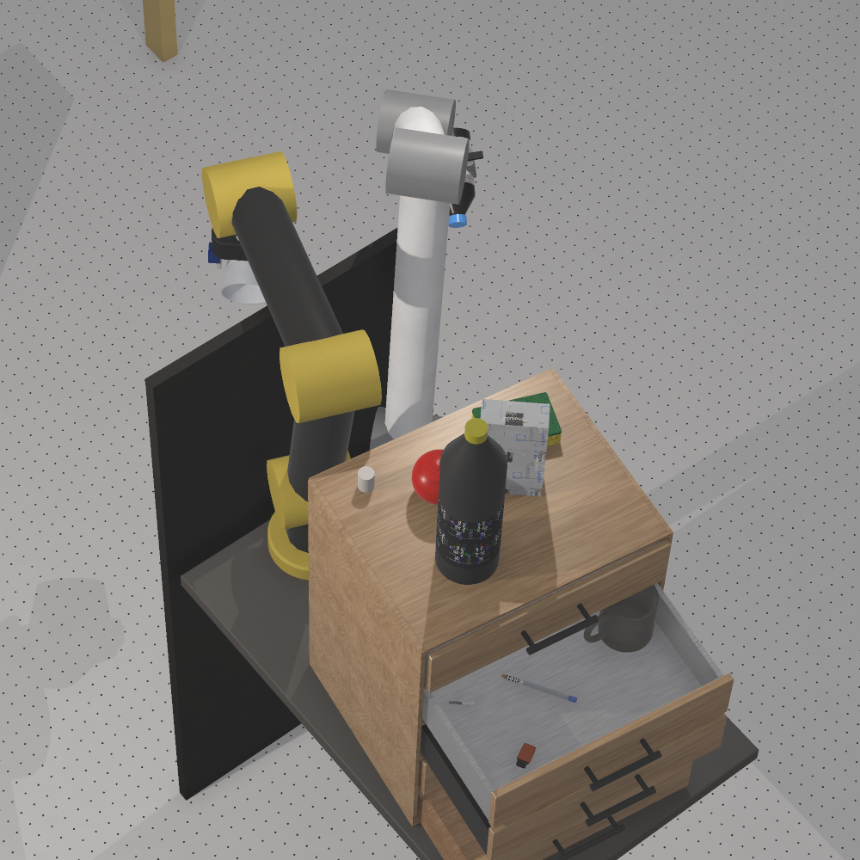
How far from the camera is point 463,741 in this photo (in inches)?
164.24

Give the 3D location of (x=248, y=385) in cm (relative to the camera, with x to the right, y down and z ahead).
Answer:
(-26.9, -6.6, 445.5)

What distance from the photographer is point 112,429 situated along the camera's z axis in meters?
5.759

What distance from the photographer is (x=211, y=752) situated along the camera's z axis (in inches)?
206.12

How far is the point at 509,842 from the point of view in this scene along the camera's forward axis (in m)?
4.154

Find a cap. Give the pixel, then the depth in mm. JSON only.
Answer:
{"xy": [365, 479], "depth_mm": 4146}

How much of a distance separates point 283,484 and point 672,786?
73.6cm

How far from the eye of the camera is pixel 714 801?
533.4cm

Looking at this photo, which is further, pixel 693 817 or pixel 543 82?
pixel 543 82

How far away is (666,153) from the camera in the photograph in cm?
619.7

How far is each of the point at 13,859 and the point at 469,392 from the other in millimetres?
1298

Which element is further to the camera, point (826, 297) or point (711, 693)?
point (826, 297)

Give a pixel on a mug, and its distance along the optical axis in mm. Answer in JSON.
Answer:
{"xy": [627, 622], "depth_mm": 4195}

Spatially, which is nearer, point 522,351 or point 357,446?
point 357,446

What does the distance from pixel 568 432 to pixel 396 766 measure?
56.4cm

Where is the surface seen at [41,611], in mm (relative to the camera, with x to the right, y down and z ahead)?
(-715, 333, 5521)

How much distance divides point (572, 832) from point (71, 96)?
2449mm

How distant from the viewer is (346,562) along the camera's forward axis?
4174 mm

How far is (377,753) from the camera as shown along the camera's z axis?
14.590 ft
